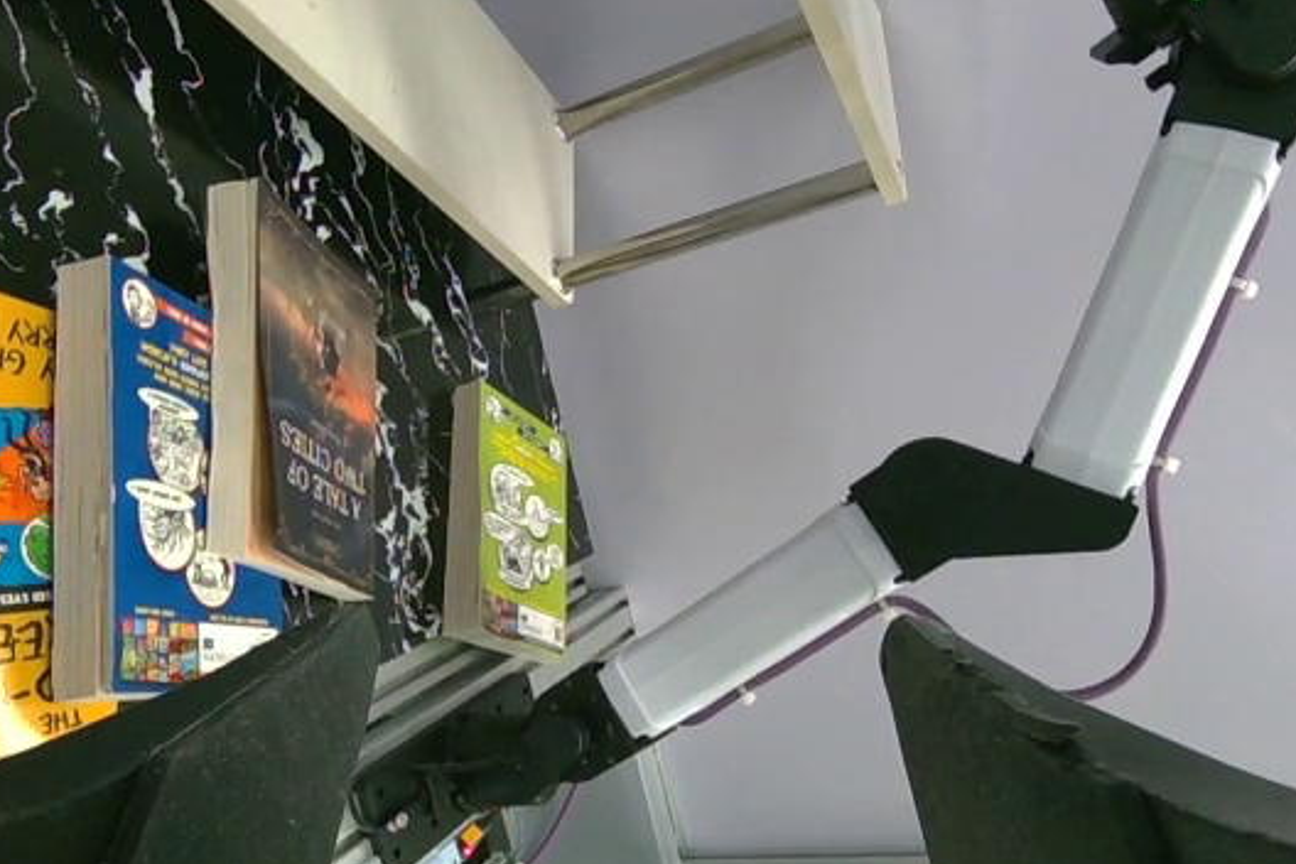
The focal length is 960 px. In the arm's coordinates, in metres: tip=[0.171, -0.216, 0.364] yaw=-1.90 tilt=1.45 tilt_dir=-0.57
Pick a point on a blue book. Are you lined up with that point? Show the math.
Blue book: pixel (155, 609)
Going straight down, the gripper lands: left of the picture
Gap right in the picture ≈ 0.134 m
Gap up in the picture ≈ 0.093 m
Picture right, in the arm's axes = (cos(yaw), sin(yaw)) = (cos(-1.90), sin(-1.90)) = (-0.323, -0.946)
Picture up, in the arm's axes = (-sin(yaw), cos(yaw)) = (0.946, -0.323)
Move = gap right * picture right + gap up * picture up = 0.134 * (-0.323, -0.946) + 0.093 * (0.946, -0.323) = (0.045, -0.157) m
New position = tip + move = (0.171, -0.216) + (0.045, -0.157) = (0.216, -0.373) m
Length of the move = sqrt(0.045^2 + (-0.157)^2) = 0.163 m
Lined up (within 0.02 m)? 0.163 >= 0.02, so no
